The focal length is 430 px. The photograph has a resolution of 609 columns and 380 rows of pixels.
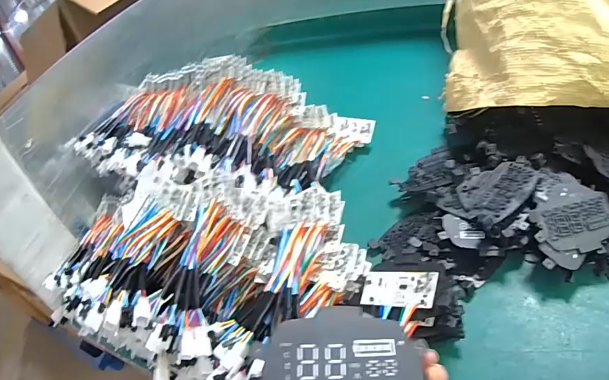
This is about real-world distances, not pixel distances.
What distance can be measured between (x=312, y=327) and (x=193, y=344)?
0.220 metres

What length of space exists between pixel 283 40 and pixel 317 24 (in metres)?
0.110

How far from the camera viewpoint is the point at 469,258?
18.30 inches

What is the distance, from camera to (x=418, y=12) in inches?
45.19

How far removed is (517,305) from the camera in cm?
40.6

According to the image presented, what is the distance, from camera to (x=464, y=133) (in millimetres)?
604

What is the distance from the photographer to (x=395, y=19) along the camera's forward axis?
115.3 centimetres

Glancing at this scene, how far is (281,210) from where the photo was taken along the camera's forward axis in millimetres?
518

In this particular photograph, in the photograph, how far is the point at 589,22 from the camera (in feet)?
1.341

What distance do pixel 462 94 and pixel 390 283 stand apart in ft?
1.013

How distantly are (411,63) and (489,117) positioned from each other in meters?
0.665

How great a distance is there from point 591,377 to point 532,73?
0.358m

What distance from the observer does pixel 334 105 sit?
121.2 cm

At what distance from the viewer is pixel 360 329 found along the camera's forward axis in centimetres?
26.3

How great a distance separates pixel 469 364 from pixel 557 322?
105mm

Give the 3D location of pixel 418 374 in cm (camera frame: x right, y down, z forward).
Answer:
(7.1, 12.0, 25.1)

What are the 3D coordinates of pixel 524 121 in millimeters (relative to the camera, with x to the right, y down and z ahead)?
(297, -100, 527)

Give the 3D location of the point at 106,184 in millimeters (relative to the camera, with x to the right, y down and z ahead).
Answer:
(-449, -21, 889)
